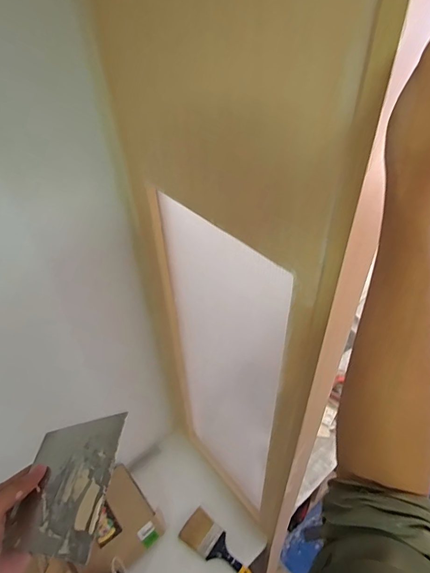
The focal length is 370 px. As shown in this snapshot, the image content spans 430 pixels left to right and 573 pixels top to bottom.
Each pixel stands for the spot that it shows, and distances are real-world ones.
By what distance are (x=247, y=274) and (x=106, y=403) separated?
58.8cm

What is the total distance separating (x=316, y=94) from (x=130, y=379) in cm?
100.5

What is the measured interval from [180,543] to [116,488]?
10.76 inches

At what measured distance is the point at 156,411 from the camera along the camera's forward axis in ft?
4.575

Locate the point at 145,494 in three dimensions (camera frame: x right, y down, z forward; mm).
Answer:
(-248, 737, 1307)

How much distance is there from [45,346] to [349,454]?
2.904 ft

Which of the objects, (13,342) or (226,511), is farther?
(226,511)

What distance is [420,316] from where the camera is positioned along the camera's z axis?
0.843ft

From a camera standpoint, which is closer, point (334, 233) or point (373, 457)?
point (373, 457)

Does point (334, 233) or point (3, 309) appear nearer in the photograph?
point (334, 233)

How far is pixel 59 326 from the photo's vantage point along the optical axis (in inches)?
39.77

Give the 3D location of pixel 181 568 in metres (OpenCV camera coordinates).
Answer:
(-0.105, 0.890, 1.161)

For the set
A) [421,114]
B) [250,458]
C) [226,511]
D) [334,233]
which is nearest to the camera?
[421,114]

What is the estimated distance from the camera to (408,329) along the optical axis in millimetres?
260

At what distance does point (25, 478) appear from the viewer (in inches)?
14.58

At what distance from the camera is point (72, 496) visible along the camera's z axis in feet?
1.181

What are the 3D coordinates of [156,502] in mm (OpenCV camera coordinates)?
(-202, 753, 1283)

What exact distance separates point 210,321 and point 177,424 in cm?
59.3

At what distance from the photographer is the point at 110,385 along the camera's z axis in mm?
1132

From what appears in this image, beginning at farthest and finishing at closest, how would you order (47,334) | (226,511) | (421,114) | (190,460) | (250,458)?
(190,460) → (226,511) → (250,458) → (47,334) → (421,114)

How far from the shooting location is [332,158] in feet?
1.193

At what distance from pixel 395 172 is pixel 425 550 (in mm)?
251

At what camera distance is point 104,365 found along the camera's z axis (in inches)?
44.21
